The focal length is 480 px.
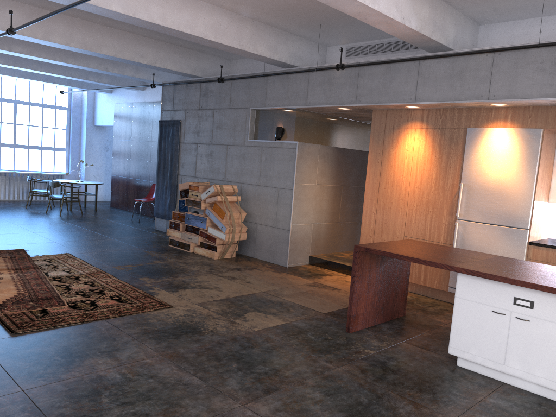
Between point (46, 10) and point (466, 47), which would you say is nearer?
point (466, 47)

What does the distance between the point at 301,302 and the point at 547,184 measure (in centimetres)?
352

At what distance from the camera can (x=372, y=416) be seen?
11.3ft

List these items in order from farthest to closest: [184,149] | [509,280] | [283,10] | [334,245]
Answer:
[184,149]
[334,245]
[283,10]
[509,280]

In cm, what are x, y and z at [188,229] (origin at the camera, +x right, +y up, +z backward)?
(-207, -21, -906)

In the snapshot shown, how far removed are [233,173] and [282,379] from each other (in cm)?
581

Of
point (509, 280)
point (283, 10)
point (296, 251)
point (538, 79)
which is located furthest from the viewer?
point (296, 251)

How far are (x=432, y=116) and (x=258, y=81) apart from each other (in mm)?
3345

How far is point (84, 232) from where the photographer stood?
32.8 feet

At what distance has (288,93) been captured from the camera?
321 inches

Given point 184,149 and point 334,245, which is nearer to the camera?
point 334,245

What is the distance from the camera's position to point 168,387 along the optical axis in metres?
3.63

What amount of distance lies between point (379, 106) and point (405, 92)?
60cm

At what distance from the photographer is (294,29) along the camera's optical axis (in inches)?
313

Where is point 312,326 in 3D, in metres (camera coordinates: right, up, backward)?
(0.16, -1.19, -5.30)

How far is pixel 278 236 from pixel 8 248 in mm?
4438

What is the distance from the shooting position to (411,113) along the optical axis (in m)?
7.10

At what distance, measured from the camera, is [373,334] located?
17.1 feet

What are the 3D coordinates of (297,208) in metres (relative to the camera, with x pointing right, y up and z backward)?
(-0.02, 0.18, -8.24)

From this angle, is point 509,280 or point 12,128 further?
point 12,128

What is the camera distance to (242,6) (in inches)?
275

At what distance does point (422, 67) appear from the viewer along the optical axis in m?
6.44

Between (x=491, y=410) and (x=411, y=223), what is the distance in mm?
3728
